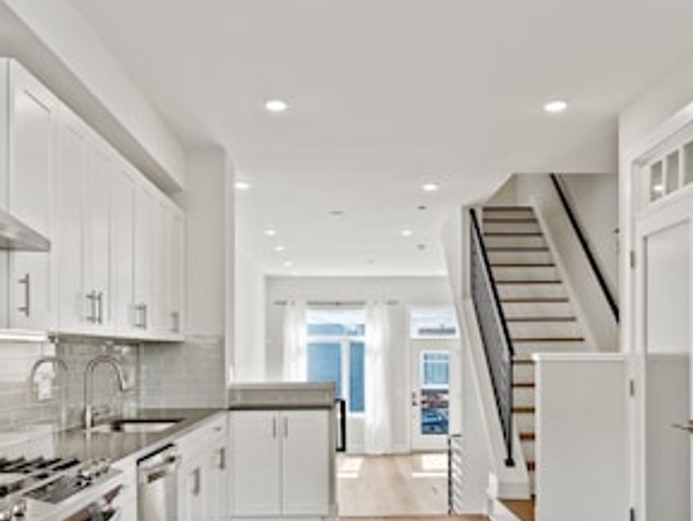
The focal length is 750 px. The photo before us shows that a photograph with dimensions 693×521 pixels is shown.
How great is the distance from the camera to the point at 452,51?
378 centimetres

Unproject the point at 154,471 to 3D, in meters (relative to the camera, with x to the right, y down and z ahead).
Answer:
(-0.86, 0.95, 3.31)

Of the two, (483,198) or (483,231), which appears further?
(483,231)

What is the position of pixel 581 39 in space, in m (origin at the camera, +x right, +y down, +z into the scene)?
(1.10, -1.02, 3.64)

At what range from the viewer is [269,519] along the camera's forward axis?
216 inches

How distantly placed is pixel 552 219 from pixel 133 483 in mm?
6008

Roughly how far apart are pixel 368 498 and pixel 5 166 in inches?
233

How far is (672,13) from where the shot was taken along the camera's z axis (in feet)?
11.1

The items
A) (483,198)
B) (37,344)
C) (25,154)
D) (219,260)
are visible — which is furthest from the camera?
(483,198)

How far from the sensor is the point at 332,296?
1239cm

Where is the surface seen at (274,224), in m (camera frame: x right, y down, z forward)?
(-0.77, -0.36, 8.19)

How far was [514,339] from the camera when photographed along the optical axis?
6.90 metres

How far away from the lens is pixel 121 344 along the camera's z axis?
4.94 meters

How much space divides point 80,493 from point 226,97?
8.76 ft

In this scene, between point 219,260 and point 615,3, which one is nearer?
point 615,3

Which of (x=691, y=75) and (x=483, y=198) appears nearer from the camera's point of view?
(x=691, y=75)

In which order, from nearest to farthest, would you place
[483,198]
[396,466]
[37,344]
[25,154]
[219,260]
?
[25,154]
[37,344]
[219,260]
[483,198]
[396,466]

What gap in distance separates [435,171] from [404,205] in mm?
1232

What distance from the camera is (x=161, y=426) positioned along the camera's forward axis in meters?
4.38

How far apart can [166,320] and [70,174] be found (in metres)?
1.70

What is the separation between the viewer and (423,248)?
32.4 feet

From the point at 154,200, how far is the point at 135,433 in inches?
59.3

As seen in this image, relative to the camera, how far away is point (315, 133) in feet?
16.7
